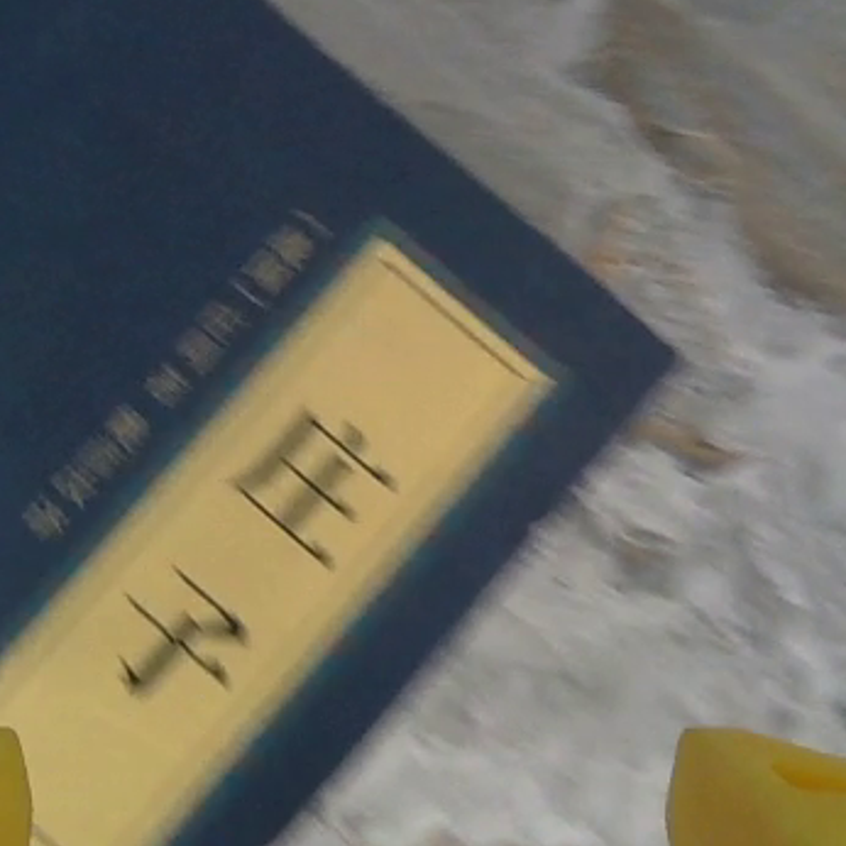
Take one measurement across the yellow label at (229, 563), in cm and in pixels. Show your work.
True span: about 3.3 cm
Edges: (148, 494), (330, 651)
Span in pixels = sqrt((330 - 148)^2 + (651 - 494)^2) = 240 px
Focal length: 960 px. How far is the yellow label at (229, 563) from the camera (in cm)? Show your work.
Distance from the camera = focal length * true span / span in pixels = 960 * 3.3 / 240 = 13.2 cm
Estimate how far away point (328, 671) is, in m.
0.13
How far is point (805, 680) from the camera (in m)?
0.18
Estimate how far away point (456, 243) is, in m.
0.14
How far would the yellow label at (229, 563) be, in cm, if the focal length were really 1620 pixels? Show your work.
Distance from the camera = focal length * true span / span in pixels = 1620 * 3.3 / 240 = 22.3 cm
